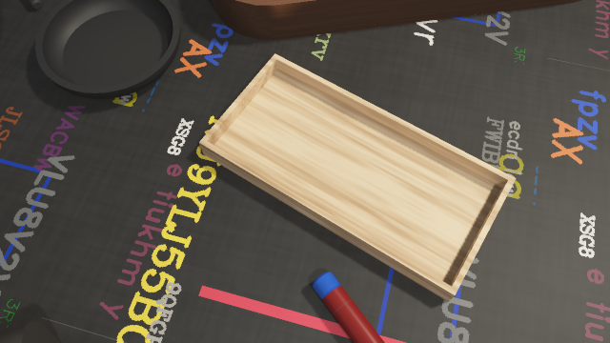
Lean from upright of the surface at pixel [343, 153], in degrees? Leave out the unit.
90

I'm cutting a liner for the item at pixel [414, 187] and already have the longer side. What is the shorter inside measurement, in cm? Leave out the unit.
6.4

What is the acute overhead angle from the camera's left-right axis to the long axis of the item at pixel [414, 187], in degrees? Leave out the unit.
33

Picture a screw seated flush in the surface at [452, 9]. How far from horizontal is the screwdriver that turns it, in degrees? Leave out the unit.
0

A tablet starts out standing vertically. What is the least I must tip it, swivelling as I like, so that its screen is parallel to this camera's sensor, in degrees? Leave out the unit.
63

